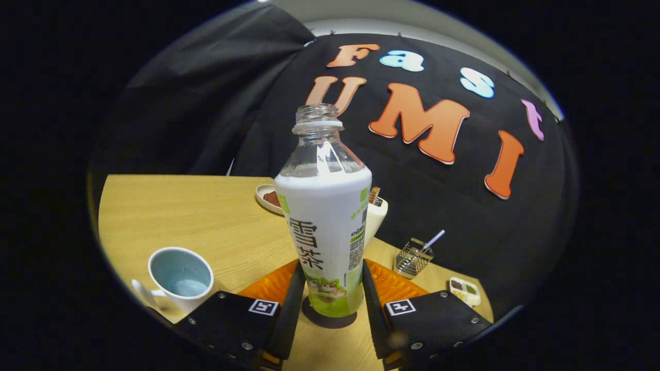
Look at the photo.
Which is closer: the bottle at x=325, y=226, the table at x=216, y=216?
bottle
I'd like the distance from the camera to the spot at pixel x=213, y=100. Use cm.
62
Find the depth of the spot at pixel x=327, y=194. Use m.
0.07
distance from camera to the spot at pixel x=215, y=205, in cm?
34
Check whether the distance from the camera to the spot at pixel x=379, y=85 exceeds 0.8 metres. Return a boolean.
False
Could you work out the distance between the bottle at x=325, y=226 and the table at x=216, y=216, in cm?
34
